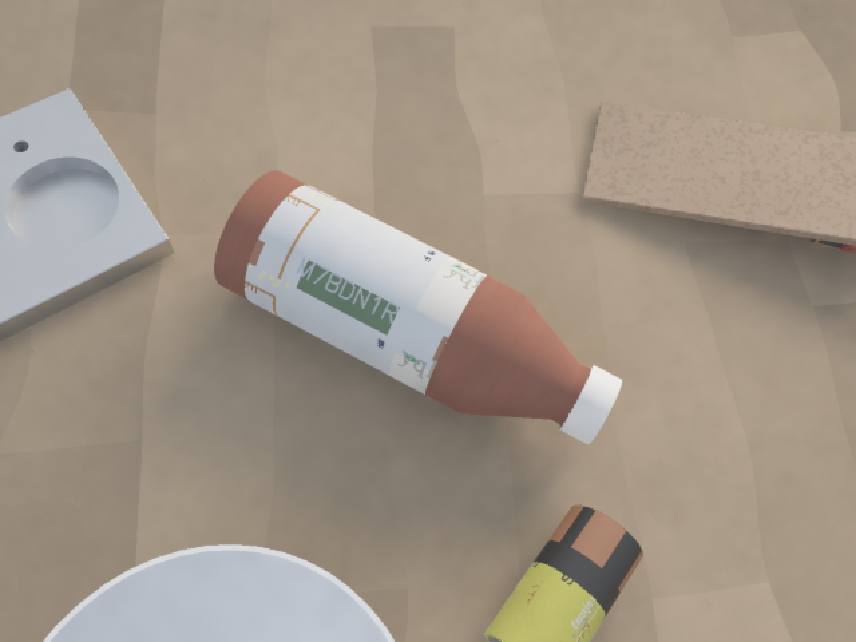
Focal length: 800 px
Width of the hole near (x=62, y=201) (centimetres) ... 5
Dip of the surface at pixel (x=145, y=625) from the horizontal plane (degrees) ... 43
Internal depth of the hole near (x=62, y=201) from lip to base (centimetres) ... 1
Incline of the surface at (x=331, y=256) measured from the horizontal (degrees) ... 15
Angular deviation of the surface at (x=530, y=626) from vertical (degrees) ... 68
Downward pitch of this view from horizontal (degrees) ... 64
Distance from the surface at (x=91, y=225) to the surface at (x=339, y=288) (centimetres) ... 14
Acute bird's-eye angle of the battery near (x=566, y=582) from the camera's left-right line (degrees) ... 52
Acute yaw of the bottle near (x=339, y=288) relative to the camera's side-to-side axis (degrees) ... 28
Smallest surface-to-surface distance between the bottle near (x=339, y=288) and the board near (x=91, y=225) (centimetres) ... 4
